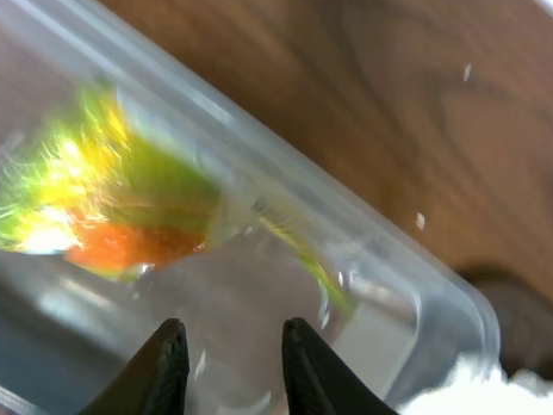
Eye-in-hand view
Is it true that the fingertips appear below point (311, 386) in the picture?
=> no
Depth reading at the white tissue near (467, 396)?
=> 22.8 cm
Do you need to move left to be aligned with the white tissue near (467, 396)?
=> no
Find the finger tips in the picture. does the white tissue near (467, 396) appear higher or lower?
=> lower
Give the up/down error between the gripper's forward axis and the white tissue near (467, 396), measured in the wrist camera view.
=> 13.2 cm down
